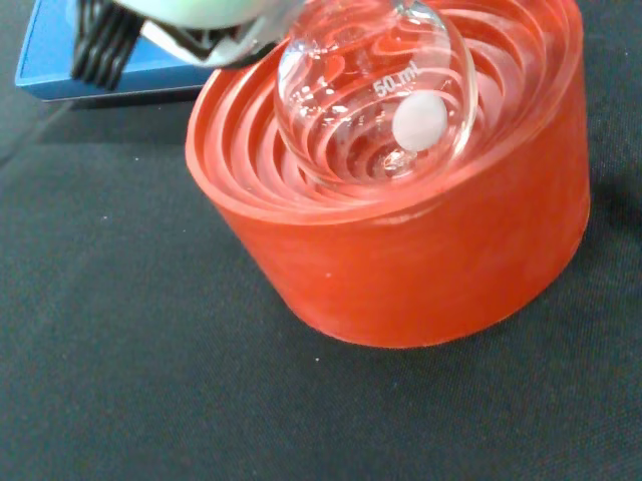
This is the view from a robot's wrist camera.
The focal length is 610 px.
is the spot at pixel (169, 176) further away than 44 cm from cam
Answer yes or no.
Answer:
No.
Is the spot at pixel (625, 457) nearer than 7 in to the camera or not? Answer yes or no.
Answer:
Yes.
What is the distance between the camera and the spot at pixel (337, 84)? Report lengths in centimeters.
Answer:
13.7 cm.
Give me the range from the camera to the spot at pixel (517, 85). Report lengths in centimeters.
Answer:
14.0 cm.
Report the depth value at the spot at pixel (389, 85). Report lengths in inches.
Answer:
5.3 in.
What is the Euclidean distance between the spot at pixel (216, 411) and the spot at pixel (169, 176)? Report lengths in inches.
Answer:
4.1 in.
